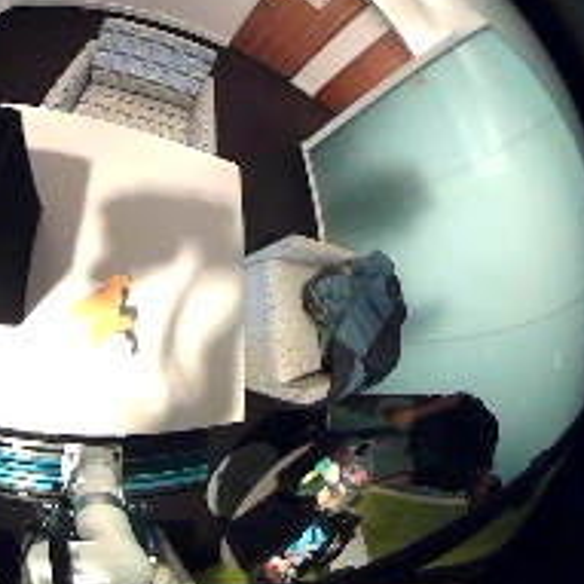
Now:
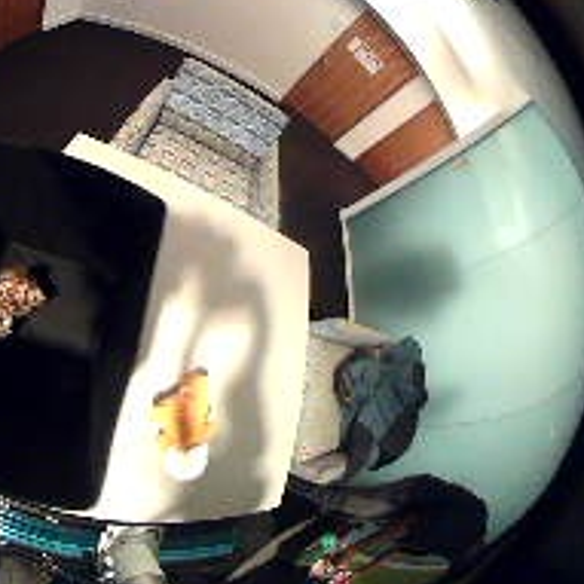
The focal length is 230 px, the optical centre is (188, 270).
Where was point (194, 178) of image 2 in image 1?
[128, 124]
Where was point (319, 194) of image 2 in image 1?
[274, 126]
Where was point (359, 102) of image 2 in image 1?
[309, 37]
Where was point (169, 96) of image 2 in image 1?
[96, 55]
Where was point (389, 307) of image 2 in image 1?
[363, 230]
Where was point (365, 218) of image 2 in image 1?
[326, 146]
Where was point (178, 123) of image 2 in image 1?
[109, 79]
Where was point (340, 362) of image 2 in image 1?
[307, 281]
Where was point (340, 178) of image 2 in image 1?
[300, 114]
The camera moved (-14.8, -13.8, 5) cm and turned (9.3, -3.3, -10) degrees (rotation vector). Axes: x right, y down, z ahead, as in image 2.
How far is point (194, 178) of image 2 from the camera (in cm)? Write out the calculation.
Match in image 1: (128, 124)
Lens distortion: too large to triangulate
Estimated depth ≈ 109.1 cm
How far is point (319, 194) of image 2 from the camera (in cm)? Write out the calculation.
Match in image 1: (274, 126)
Lens distortion: too large to triangulate
Estimated depth ≈ 254.2 cm
